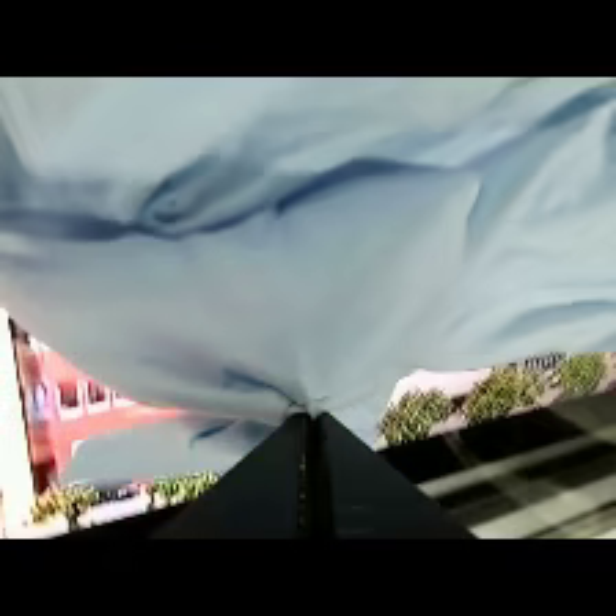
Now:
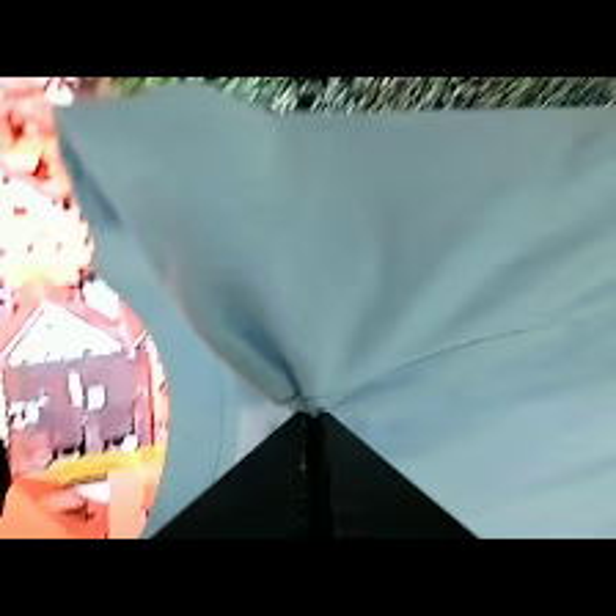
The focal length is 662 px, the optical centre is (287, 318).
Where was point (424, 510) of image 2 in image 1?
on the gripper
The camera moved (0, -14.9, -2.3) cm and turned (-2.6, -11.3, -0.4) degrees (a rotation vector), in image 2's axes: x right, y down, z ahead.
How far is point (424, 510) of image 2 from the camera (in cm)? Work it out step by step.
Same point in image 1: it moves with the camera, so can't triangulate
Estimated depth ~ 12.4 cm
